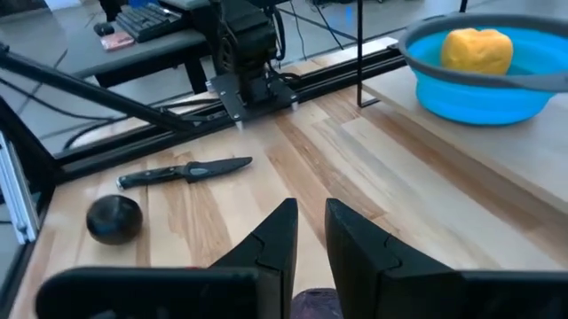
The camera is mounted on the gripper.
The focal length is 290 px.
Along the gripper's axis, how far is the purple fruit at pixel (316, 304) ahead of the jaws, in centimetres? Still 6.1 cm.
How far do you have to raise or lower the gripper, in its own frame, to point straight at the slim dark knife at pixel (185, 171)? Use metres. The gripper's vertical error to the slim dark knife at pixel (185, 171), expressed in its own frame, is 0.102 m down.
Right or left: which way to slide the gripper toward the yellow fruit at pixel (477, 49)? Right.
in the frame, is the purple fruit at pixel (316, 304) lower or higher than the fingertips In the frame, the purple fruit at pixel (316, 304) appears lower than the fingertips.
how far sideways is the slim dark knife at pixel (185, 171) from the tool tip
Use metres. 0.150 m to the left or so.
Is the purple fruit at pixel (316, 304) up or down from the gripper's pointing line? For pointing at the purple fruit at pixel (316, 304), the required vertical shift in gripper coordinates is down.
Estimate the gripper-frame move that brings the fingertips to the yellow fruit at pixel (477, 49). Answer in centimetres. The fingertips will meet the yellow fruit at pixel (477, 49) after a gripper-frame move of 21.9 cm to the right, 6.1 cm up and 27.1 cm forward.
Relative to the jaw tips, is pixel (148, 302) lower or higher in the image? In the image, pixel (148, 302) appears lower than the jaw tips.
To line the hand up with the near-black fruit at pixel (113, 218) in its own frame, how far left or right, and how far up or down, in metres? It's 0.199 m to the left and 0.114 m down in the gripper's frame.
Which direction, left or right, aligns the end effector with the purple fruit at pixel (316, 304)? The purple fruit at pixel (316, 304)? right.
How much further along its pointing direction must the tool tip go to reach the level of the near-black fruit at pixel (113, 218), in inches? Roughly 6.9 in ahead of the tips.
